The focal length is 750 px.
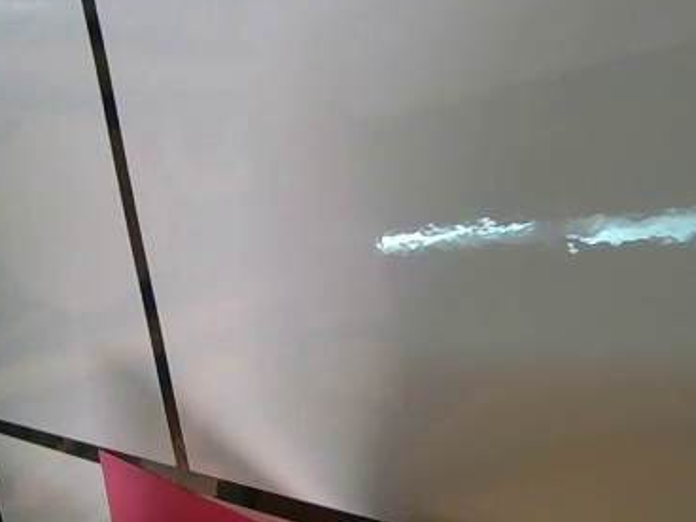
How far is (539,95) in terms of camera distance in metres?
0.071

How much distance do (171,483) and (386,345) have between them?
0.061 meters

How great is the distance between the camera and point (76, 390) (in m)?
0.150

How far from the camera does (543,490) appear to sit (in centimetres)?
7.9

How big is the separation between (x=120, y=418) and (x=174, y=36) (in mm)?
73

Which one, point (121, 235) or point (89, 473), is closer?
point (121, 235)

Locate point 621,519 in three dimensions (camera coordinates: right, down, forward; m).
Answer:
(0.027, 0.026, 0.073)

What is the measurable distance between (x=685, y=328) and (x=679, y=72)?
0.071 ft

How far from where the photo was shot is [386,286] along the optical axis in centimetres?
8.8

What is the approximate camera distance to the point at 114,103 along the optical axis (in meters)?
0.120

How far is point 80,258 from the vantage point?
0.138 metres

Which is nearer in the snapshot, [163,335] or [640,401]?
[640,401]

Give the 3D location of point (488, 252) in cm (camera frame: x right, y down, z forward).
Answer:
(1.5, -0.1, 7.8)

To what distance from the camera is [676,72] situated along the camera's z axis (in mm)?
62

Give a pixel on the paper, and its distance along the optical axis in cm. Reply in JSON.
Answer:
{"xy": [152, 509], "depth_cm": 13.5}

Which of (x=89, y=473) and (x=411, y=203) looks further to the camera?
(x=89, y=473)

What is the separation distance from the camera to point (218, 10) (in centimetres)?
9.8
